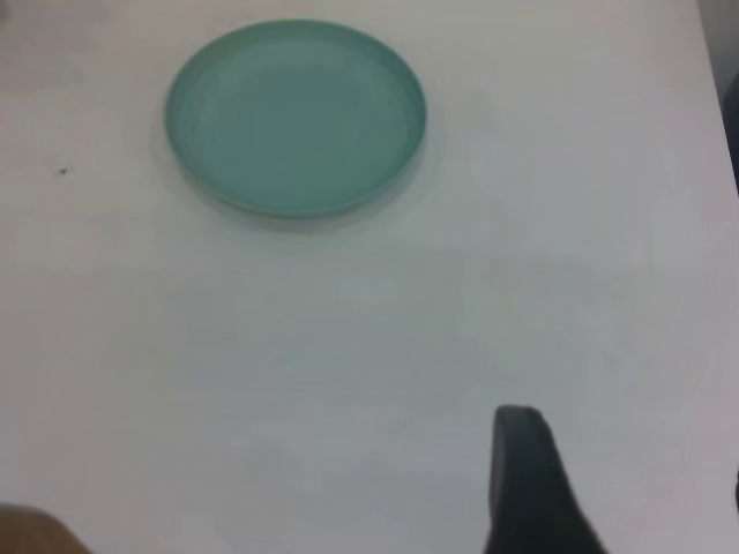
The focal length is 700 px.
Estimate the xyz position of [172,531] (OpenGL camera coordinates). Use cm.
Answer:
(-11.0, -14.3, -40.8)

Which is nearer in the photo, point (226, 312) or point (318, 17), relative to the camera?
point (226, 312)

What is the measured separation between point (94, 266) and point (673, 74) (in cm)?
48.8

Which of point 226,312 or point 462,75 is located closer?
point 226,312

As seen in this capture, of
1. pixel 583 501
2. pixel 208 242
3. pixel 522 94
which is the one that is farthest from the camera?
pixel 522 94

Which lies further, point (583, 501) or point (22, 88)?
point (22, 88)

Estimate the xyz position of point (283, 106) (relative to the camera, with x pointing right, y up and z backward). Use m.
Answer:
(-0.064, 0.141, -0.563)

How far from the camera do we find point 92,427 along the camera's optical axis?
438mm

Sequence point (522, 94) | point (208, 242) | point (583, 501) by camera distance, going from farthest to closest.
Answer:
point (522, 94) > point (208, 242) > point (583, 501)

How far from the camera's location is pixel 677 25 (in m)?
0.624

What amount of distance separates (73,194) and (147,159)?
0.195 feet

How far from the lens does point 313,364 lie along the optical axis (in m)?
0.461

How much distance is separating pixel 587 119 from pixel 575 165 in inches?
1.95

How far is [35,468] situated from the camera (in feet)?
1.394

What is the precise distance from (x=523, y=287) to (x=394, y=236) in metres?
0.099

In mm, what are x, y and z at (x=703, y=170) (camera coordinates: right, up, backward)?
(262, 87, -545)

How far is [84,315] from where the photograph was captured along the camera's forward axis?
1.559 feet

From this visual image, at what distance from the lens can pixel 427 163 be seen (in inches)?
21.41

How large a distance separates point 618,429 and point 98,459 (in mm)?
320

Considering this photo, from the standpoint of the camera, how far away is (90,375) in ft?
1.491

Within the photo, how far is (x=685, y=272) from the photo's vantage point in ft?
1.637

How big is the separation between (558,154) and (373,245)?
16.8cm

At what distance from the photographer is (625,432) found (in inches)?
17.38
